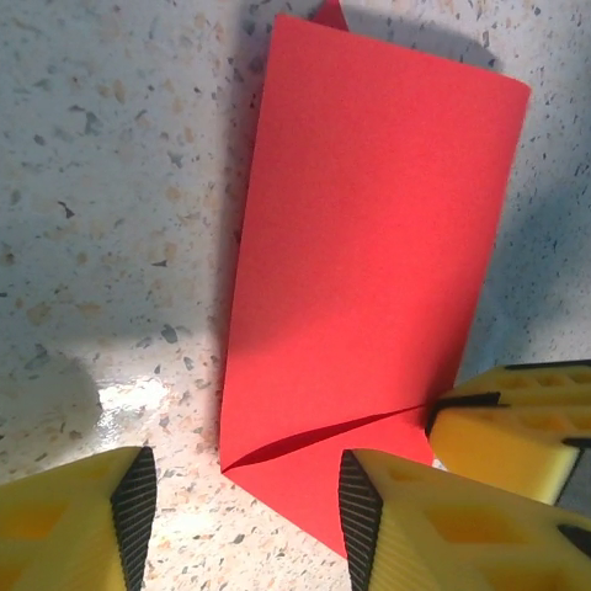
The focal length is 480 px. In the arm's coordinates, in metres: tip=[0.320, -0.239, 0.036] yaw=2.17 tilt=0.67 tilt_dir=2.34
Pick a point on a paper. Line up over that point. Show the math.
Paper: at (363, 246)
Where the gripper would land: (180, 411)
Offset right in the picture ~ 0.054 m
Offset up in the picture ~ 0.032 m
Picture right, in the arm's axes = (cos(yaw), sin(yaw)) = (cos(2.17), sin(2.17)) = (-0.564, 0.826)
Picture up, in the arm's axes = (-sin(yaw), cos(yaw)) = (-0.826, -0.564)
Move = offset right * picture right + offset up * picture up = 0.054 * (-0.564, 0.826) + 0.032 * (-0.826, -0.564) = (-0.057, 0.027) m
Goal = tip + move = (0.320, -0.239) + (-0.057, 0.027) = (0.263, -0.212) m
Length of the move = sqrt((-0.057)**2 + 0.027**2) = 0.063 m
Lined up before the move (within 0.02 m)? 0.063 >= 0.02, so no
